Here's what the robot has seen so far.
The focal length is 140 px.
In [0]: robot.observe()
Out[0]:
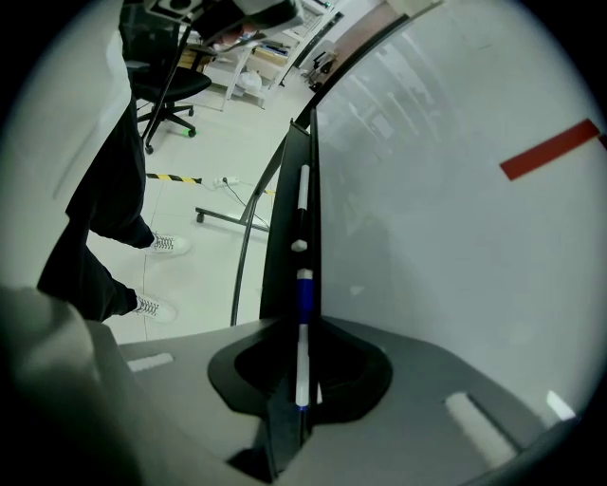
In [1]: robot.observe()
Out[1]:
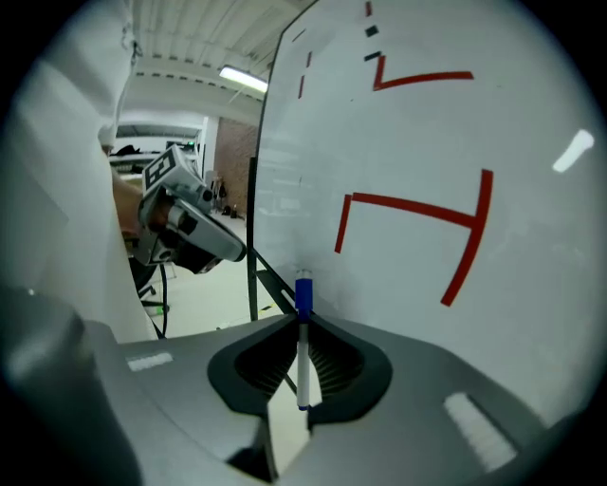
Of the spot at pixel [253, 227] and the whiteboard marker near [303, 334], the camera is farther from the spot at pixel [253, 227].
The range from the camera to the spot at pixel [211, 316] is 101 cm.
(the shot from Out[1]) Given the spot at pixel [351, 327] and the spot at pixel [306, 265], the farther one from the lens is the spot at pixel [306, 265].
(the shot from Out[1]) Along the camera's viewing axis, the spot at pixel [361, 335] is 7 cm out.
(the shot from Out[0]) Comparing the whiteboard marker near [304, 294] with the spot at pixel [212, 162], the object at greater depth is the spot at pixel [212, 162].
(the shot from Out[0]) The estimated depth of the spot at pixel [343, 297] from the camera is 9 cm.
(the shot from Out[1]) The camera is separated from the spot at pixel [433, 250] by 10 cm.
